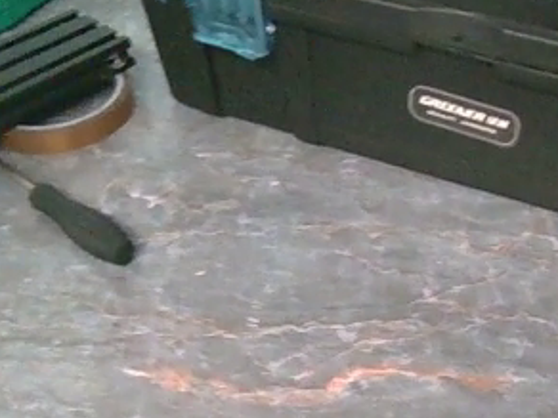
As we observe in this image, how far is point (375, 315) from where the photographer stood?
354mm

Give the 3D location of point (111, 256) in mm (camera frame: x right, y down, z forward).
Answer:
(-82, 24, 387)

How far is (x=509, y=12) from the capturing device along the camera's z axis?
326mm

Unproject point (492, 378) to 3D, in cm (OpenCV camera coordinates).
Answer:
(9.6, 7.6, 32.1)

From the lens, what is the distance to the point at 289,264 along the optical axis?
384 millimetres

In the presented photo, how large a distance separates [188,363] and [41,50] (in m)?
0.24

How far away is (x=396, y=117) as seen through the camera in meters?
0.40

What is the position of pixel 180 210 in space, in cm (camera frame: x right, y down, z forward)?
(-5.2, 0.2, 42.0)

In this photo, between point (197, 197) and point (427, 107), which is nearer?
point (427, 107)

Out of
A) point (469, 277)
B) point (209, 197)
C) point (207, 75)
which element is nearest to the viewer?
point (469, 277)

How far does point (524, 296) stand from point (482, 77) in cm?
10.9

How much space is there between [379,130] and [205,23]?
0.11 m

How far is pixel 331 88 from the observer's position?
41.2 cm

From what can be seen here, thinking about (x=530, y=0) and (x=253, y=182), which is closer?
(x=530, y=0)

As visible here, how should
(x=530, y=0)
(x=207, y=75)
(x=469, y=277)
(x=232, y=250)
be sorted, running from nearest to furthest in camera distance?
(x=530, y=0) < (x=469, y=277) < (x=232, y=250) < (x=207, y=75)

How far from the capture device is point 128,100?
488mm

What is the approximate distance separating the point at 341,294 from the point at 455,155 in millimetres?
103

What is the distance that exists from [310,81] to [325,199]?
6.5 centimetres

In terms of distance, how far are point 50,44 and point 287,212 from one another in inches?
7.67

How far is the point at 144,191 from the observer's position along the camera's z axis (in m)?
0.43

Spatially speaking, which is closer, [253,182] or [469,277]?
[469,277]

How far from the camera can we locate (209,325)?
14.18 inches

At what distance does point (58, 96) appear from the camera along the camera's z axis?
0.48 m
